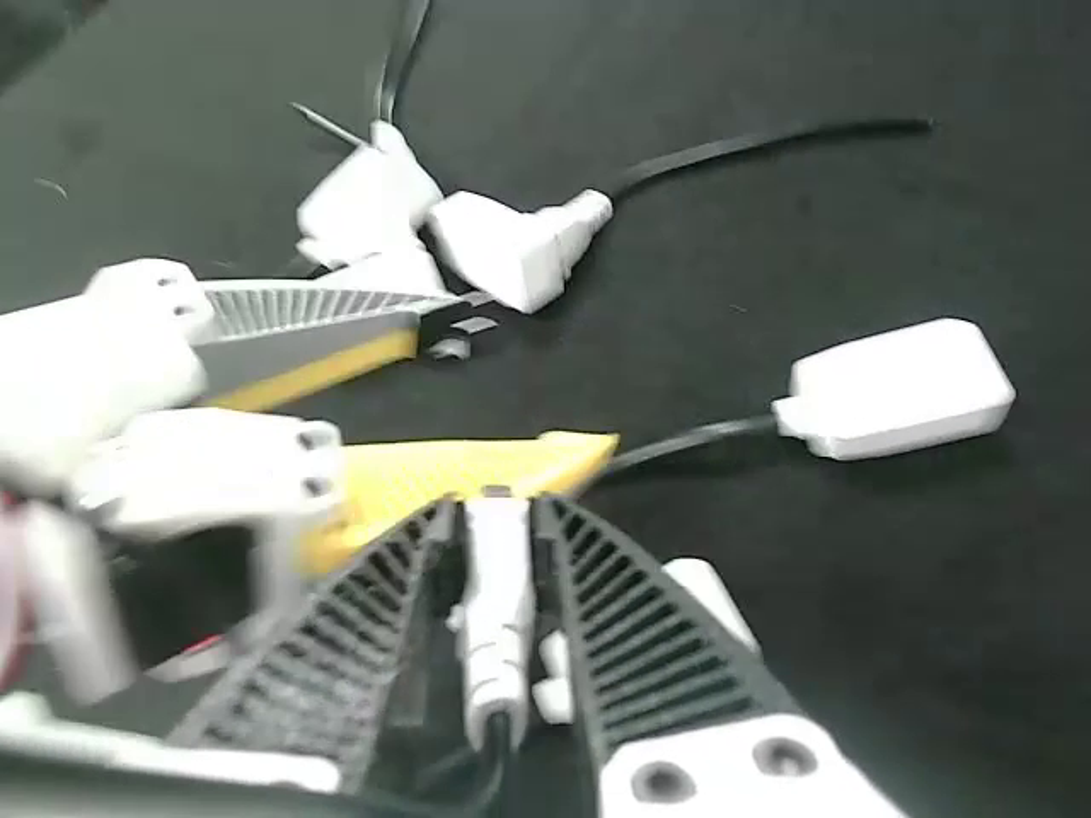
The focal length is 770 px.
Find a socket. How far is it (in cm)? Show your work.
Position in the image: (904, 389)
Opposite edges: (878, 335), (905, 451)
Apparent size = √((905 - 878)² + (451 - 335)²) = 119 px
Real size ≈ 3.4 cm
Distance = focal length × real size / apparent size = 770 × 3.4 / 119 = 22.0 cm
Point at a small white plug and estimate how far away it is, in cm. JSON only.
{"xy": [495, 624], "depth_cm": 11.3}
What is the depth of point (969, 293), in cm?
24.3
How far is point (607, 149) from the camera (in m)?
0.314
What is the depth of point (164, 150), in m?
0.400
